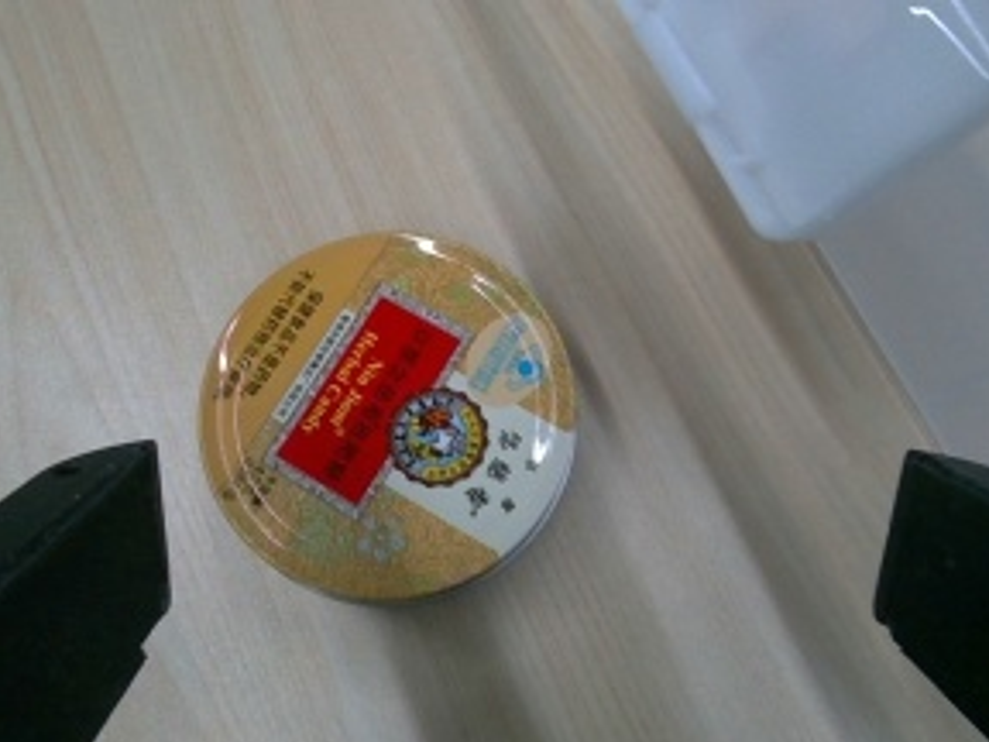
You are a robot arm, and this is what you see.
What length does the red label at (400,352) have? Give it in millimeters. 36 mm
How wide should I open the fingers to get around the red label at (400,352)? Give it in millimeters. 14 mm
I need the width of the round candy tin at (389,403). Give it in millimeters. 68 mm
